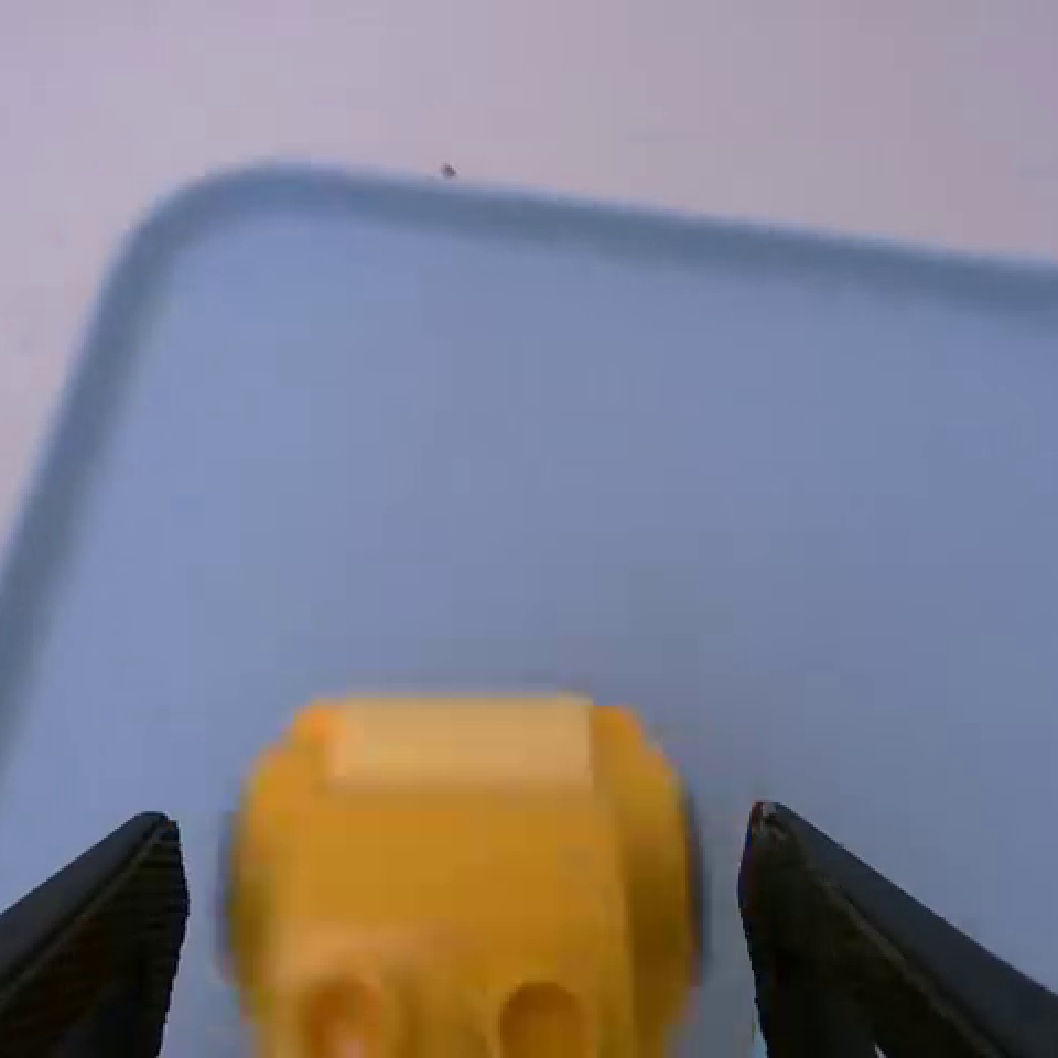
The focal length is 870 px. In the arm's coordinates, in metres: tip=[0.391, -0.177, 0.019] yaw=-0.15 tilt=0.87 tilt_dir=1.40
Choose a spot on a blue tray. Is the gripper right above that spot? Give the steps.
Blue tray: pixel (477, 441)
Where the gripper would land: (460, 856)
Error right in the image ≈ 0.005 m
Error up in the image ≈ 0.082 m
Image right, in the arm's axes = (cos(yaw), sin(yaw)) = (cos(-0.15), sin(-0.15)) = (0.989, -0.149)
Image up, in the arm's axes = (-sin(yaw), cos(yaw)) = (0.149, 0.989)
Move = error right × image right + error up × image up = 0.005 × (0.989, -0.149) + 0.082 × (0.149, 0.989) = (0.017, 0.080) m
New position = tip + move = (0.391, -0.177) + (0.017, 0.080) = (0.408, -0.097) m
Distance to move = √(0.017² + 0.080²) = 0.082 m
Lined up (within 0.02 m)? 0.082 ≥ 0.02, so no
